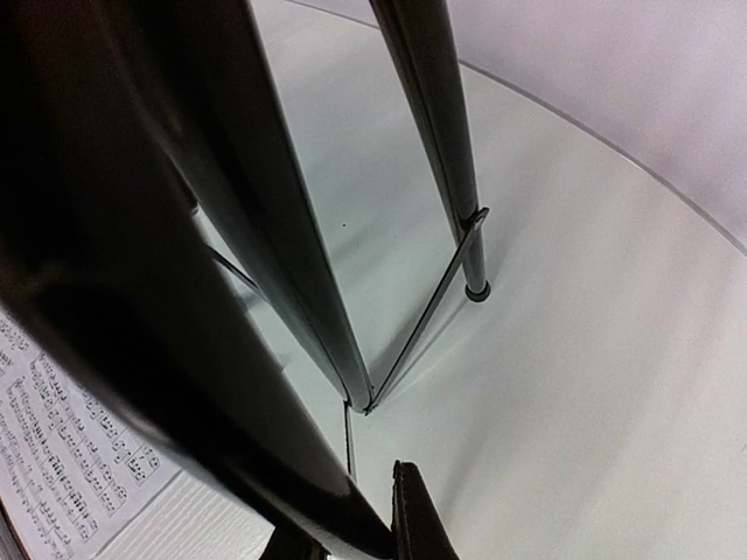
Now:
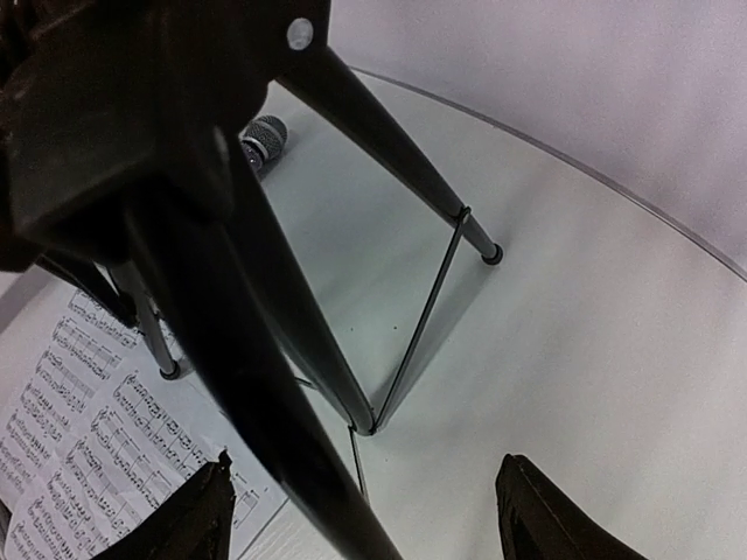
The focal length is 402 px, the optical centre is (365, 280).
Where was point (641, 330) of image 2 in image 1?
[586, 238]
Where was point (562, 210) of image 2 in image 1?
[511, 130]
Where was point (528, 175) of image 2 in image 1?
[481, 99]
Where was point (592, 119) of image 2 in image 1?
[544, 50]
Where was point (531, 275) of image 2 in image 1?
[478, 182]
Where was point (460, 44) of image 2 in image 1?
out of view
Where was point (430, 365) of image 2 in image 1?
[377, 257]
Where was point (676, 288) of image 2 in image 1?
[623, 205]
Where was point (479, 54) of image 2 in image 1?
out of view
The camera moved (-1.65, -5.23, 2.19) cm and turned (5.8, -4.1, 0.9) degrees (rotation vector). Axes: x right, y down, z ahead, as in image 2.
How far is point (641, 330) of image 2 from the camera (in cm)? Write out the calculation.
In image 1: (586, 238)
Lens distortion: too large to triangulate
Depth: about 28.6 cm
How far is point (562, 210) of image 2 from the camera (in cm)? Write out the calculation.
In image 1: (511, 130)
Lens distortion: too large to triangulate
Depth: about 36.3 cm
